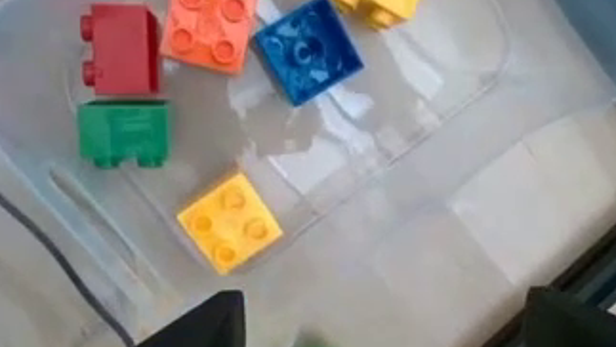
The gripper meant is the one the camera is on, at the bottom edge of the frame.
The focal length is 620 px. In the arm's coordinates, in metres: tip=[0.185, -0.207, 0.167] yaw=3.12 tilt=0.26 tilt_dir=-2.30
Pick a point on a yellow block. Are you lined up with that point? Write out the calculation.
Yellow block: pixel (229, 222)
Spot straight below the gripper: (284, 203)
Gap right in the picture ≈ -0.025 m
Gap up in the picture ≈ -0.004 m
Picture right, in the arm's axes = (cos(yaw), sin(yaw)) = (cos(3.12), sin(3.12)) = (-1.000, 0.022)
Picture up, in the arm's axes = (-sin(yaw), cos(yaw)) = (-0.022, -1.000)
Move = gap right × picture right + gap up × picture up = -0.025 × (-1.000, 0.022) + (-0.004) × (-0.022, -1.000) = (0.025, 0.003) m
Target = tip + move = (0.185, -0.207) + (0.025, 0.003) = (0.210, -0.204) m
Distance to move = √(0.025² + 0.003²) = 0.025 m
Lined up (within 0.02 m)? 0.025 ≥ 0.02, so no
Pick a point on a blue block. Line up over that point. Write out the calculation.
Blue block: pixel (306, 44)
Spot straight below the gripper: (284, 203)
Gap right in the picture ≈ 0.007 m
Gap up in the picture ≈ 0.067 m
Picture right, in the arm's axes = (cos(yaw), sin(yaw)) = (cos(3.12), sin(3.12)) = (-1.000, 0.022)
Picture up, in the arm's axes = (-sin(yaw), cos(yaw)) = (-0.022, -1.000)
Move = gap right × picture right + gap up × picture up = 0.007 × (-1.000, 0.022) + 0.067 × (-0.022, -1.000) = (-0.008, -0.067) m
Target = tip + move = (0.185, -0.207) + (-0.008, -0.067) = (0.177, -0.274) m
Distance to move = √((-0.008)² + (-0.067)²) = 0.067 m
Lined up before moving (within 0.02 m)? 0.067 ≥ 0.02, so no
